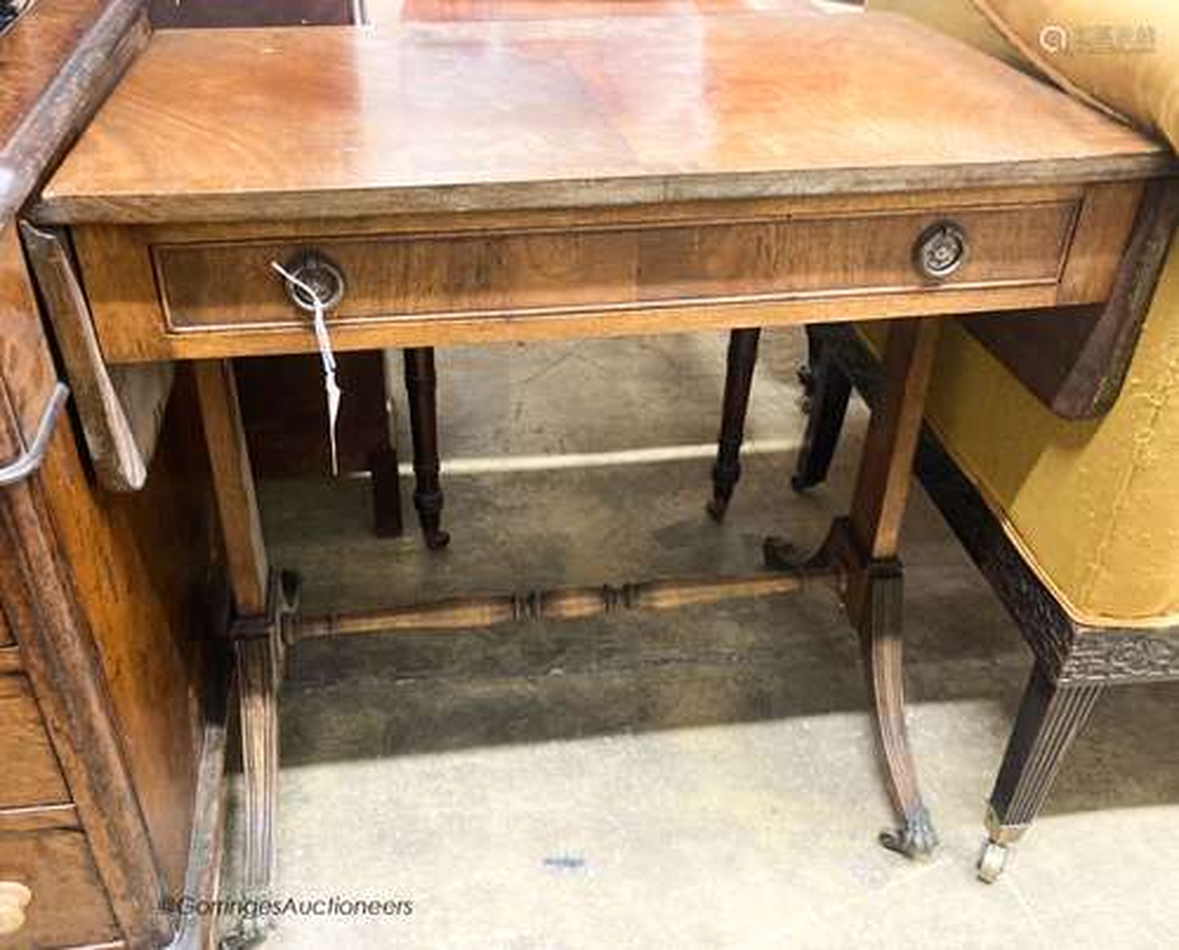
Determine whether the mahogany sofa table located at column 576, row 251 or the table leg located at column 248, row 625 is closer to the camera.
Answer:
The mahogany sofa table.
Determine whether the drawer front located at column 614, row 265 or the reeded leg located at column 887, row 569 is closer to the camera.
Answer:
The drawer front.
Determine whether the spot at pixel column 498, row 512 or the spot at pixel column 465, row 684 is closer to the camera.
Answer:
The spot at pixel column 465, row 684.
Determine whether the spot at pixel column 501, row 451 or the spot at pixel column 258, row 783 is closer to the camera.
Answer:
The spot at pixel column 258, row 783.
Roughly how far is the drawer front located at column 614, row 265 from the table leg located at column 248, row 625 in the actual scene, in m?
Answer:
0.58 m.
how far away is the spot at pixel column 258, row 783 from the spot at pixel column 498, row 512
Give it in m.
Answer:
0.63 m.
how far the mahogany sofa table located at column 576, row 251 from the spot at pixel column 501, row 451
Give it in m.
Answer:
1.08 m.
